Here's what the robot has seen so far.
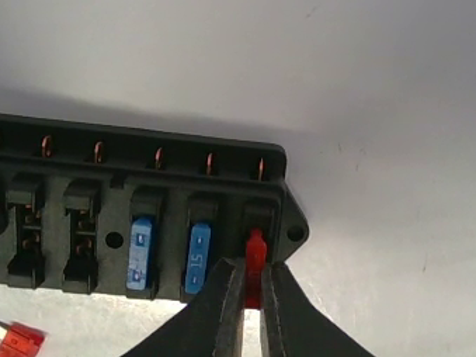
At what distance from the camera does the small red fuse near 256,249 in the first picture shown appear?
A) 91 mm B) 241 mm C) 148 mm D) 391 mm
C
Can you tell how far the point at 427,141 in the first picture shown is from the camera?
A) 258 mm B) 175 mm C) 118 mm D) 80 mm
B
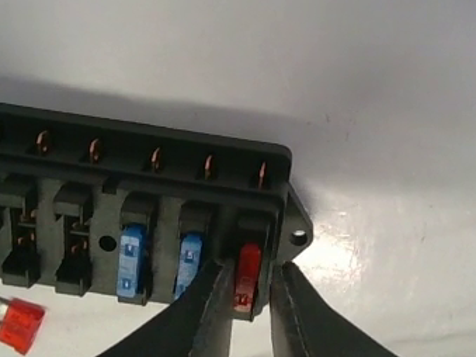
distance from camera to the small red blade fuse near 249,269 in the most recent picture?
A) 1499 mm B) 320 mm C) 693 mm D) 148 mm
D
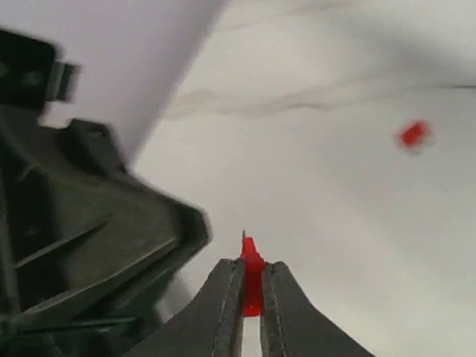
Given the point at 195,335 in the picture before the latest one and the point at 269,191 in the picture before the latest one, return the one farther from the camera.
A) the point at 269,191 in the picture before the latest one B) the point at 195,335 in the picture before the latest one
A
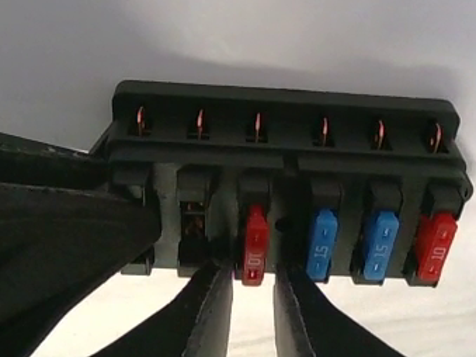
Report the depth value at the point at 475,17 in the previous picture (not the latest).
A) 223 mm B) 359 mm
B
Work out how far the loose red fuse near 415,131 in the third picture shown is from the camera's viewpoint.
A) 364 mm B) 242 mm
A
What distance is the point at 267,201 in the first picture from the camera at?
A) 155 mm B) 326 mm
A
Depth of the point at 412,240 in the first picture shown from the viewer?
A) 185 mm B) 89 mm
A
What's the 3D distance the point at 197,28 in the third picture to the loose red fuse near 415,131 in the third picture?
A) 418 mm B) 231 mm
A
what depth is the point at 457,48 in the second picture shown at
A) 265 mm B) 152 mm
B
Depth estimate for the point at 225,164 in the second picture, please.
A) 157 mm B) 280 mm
A
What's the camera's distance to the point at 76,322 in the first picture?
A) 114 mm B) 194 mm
B
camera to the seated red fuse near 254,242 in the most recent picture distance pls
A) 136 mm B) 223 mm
A
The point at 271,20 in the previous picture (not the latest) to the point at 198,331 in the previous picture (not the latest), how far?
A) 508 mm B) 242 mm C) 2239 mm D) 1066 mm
A
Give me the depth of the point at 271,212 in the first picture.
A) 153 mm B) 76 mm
A
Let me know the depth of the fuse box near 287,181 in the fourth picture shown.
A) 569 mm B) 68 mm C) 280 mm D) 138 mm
D
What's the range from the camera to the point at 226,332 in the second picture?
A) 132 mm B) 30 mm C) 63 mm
A
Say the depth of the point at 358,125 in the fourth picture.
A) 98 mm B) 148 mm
B
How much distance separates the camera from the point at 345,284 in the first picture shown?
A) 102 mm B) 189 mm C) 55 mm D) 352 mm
B
